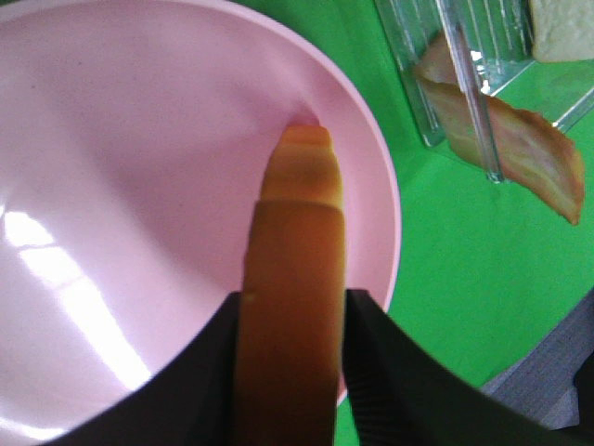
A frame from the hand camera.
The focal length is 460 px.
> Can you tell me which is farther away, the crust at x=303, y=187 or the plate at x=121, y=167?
plate
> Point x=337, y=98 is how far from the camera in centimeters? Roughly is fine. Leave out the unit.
18
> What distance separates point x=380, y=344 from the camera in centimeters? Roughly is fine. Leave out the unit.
9
